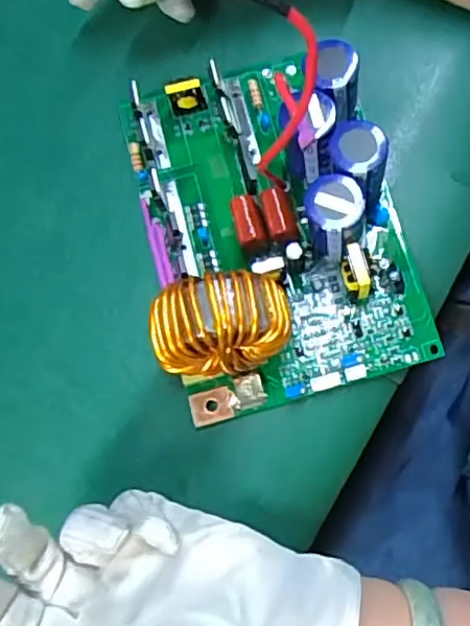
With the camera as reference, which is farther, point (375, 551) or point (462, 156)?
point (375, 551)

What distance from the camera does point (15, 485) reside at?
350 millimetres

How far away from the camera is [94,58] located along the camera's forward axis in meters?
0.397

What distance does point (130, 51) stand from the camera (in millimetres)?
393

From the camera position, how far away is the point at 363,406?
0.336 metres

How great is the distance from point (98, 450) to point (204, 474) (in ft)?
0.186

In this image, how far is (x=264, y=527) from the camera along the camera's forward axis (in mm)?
329

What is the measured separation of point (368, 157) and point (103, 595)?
234 mm

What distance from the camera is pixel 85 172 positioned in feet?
1.267

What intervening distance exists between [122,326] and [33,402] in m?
0.060

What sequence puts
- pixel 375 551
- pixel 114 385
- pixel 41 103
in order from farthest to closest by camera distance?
pixel 375 551 > pixel 41 103 > pixel 114 385

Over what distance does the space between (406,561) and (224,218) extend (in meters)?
0.286

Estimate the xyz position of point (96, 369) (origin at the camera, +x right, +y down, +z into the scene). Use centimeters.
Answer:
(-7.1, 2.9, 35.7)

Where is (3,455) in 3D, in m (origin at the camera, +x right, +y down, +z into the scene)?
(-0.116, 0.073, 0.355)

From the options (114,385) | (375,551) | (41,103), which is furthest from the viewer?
(375,551)

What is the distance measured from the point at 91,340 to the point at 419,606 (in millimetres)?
218

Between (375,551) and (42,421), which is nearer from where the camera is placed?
(42,421)

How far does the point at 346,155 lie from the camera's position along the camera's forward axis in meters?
0.301

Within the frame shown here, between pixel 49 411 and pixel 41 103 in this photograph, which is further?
pixel 41 103

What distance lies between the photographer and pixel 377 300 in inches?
13.19

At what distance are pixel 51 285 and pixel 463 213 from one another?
23.8cm

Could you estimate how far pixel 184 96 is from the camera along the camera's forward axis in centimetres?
36.6

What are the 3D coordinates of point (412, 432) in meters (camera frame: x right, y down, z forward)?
(0.151, 0.099, 0.513)
